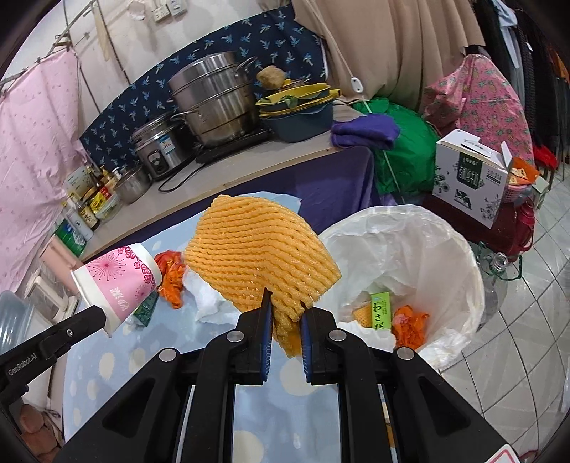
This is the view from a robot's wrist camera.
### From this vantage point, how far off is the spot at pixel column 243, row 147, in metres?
Around 0.705 metres

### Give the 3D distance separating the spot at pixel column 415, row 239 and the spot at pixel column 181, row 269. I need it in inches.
Around 15.8 inches

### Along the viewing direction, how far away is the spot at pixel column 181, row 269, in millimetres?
Around 367 millimetres

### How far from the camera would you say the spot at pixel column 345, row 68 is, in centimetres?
Around 69.6 centimetres

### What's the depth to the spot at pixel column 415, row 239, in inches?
Around 12.1 inches

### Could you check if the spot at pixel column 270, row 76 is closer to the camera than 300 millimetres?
No

